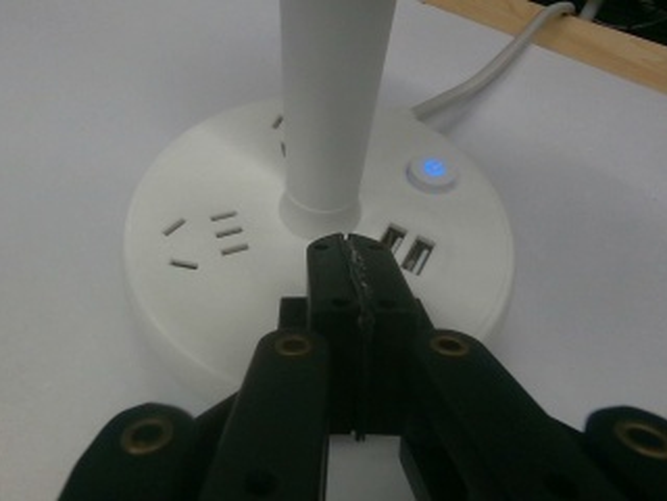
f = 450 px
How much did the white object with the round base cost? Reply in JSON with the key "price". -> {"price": "cannot be determined from the photo"}
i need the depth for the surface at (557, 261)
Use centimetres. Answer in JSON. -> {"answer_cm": 17.2}
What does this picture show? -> A black gripper is held over a white round base with power outlets, USB ports, a blue-lit button and an upright post, standing on a pale surface.
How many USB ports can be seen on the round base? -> There are two USB ports.
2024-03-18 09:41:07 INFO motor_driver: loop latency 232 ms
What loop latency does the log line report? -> The log line reports a loop latency of 232 ms.
